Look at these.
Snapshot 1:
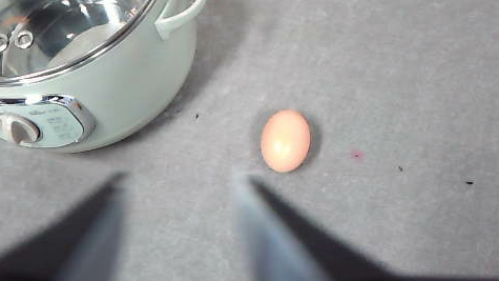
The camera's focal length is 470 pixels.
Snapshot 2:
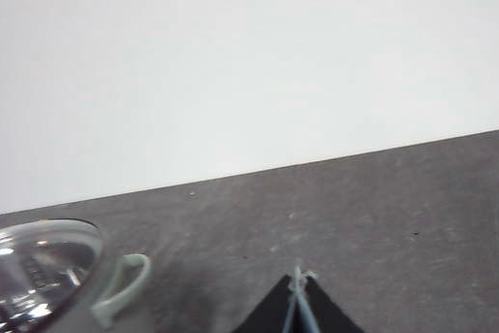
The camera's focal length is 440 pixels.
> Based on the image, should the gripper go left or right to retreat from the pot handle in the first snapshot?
right
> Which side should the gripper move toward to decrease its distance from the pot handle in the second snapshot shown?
left
